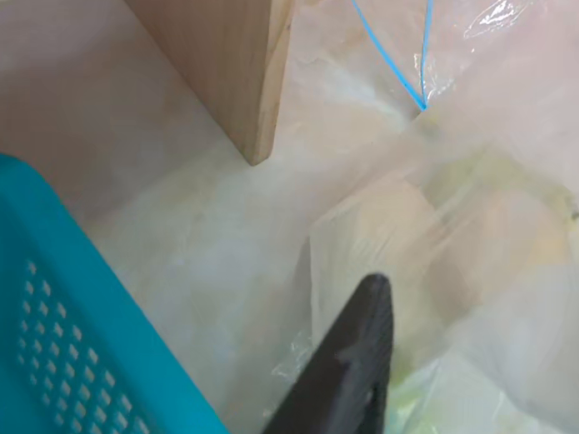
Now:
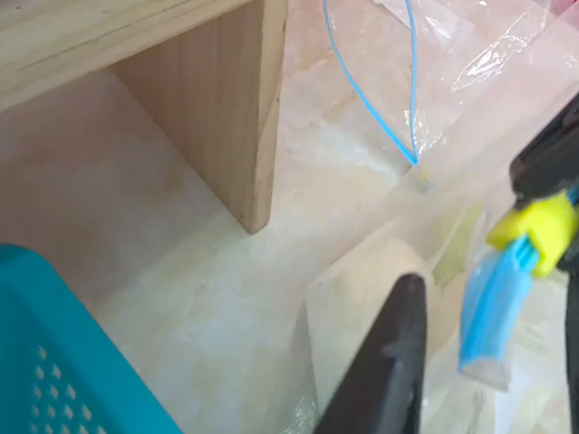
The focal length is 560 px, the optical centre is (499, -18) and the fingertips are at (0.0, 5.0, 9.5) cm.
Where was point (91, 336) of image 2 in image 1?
[83, 254]
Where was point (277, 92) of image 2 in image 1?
[288, 19]
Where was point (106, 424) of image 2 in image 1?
[97, 346]
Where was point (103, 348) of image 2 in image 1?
[96, 268]
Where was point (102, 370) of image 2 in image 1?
[94, 290]
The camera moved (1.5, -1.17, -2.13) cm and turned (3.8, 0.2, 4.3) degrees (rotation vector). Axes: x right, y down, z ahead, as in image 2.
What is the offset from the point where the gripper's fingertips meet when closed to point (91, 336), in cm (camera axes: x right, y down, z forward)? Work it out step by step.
Same point in image 1: (83, 254)
Lens distortion: small
With the camera's turn undone = (83, 254) rotated by (-3.8, -0.2, -4.3) degrees = (88, 335)
Parallax in x = 88 - 91 = -3 px, too small to triangulate
Depth ~ 22.3 cm
Right of the camera ~ -16.3 cm
Down from the camera ~ 13.3 cm
From the fingertips = (right, down, depth) - fingertips = (-16.3, 13.3, 22.3) - (0.0, 5.0, 9.5) = (-16.3, 8.3, 12.8) cm
Is that point where the fingertips would close? no
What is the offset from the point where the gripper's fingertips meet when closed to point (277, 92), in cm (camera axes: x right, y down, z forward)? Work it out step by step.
Same point in image 1: (288, 19)
Lens distortion: small, but non-square pixels can throw off triangulation
Depth ~ 30.7 cm
Right of the camera ~ -12.2 cm
Down from the camera ~ 5.7 cm
From the fingertips = (right, down, depth) - fingertips = (-12.2, 5.7, 30.7) - (0.0, 5.0, 9.5) = (-12.2, 0.7, 21.2) cm
Is that point where the fingertips would close? no
